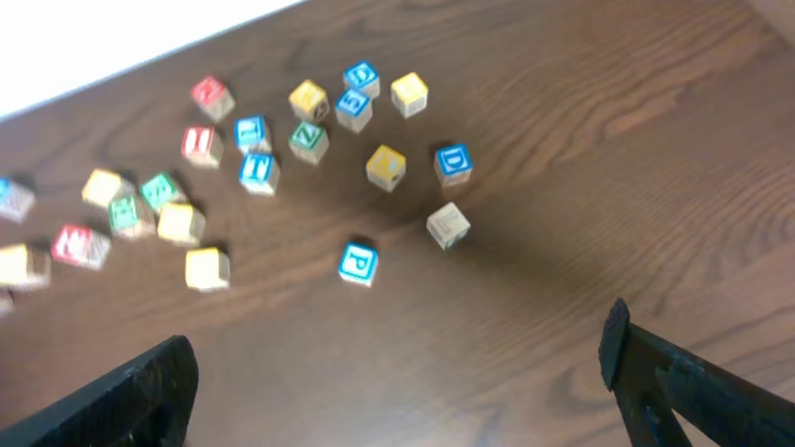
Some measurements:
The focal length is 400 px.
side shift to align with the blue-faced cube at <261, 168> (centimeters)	left by 13.6
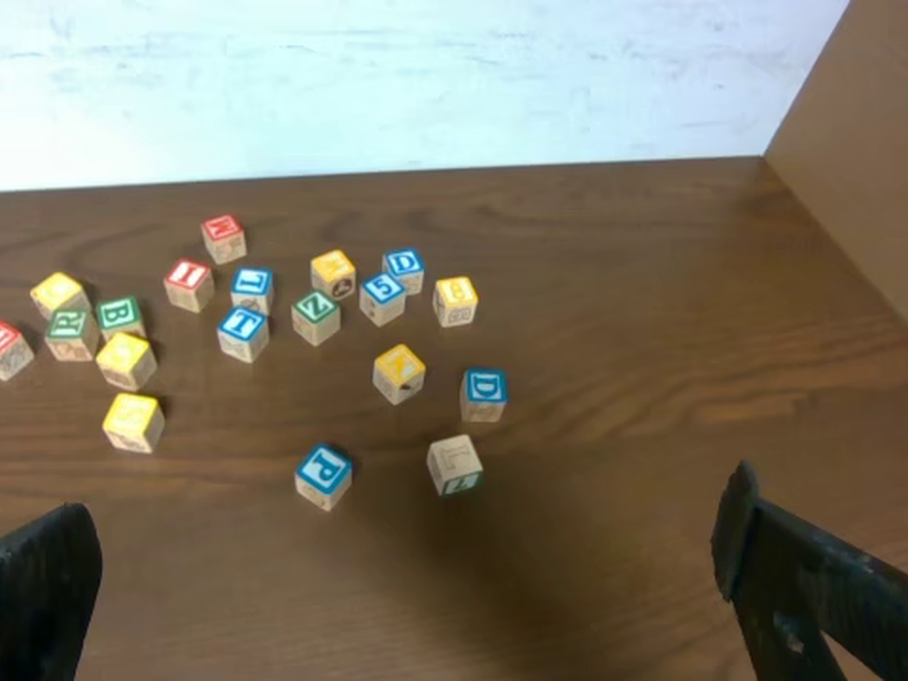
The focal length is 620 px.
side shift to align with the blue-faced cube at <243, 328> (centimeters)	left by 13.1
